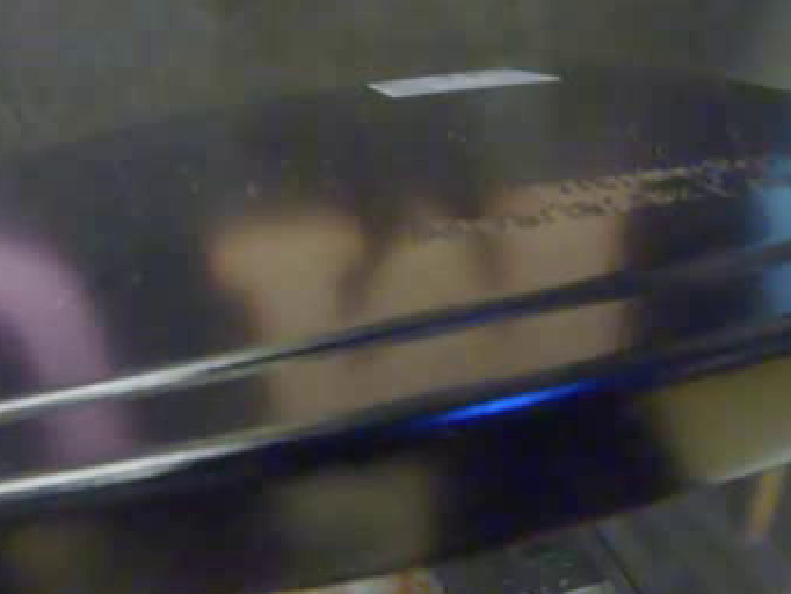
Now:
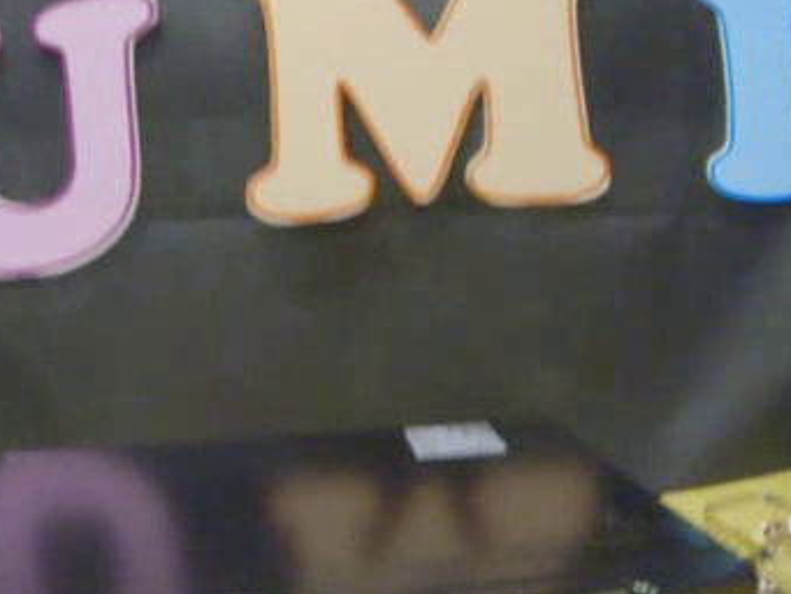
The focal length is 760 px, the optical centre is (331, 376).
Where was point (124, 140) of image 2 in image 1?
out of view
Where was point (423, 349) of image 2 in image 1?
[392, 48]
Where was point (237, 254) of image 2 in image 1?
out of view
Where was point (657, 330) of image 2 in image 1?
[691, 39]
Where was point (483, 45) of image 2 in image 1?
out of view
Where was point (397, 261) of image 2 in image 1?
out of view
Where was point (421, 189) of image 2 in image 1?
out of view
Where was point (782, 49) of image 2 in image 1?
out of view
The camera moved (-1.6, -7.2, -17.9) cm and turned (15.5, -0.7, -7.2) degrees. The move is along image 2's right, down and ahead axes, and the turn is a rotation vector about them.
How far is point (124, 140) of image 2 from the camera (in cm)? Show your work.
Match in image 1: out of view, so can't triangulate
Depth by eye: about 65.5 cm
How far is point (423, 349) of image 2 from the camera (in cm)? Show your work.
Match in image 1: (392, 48)
Lens distortion: too large to triangulate
Depth by eye: about 72.3 cm
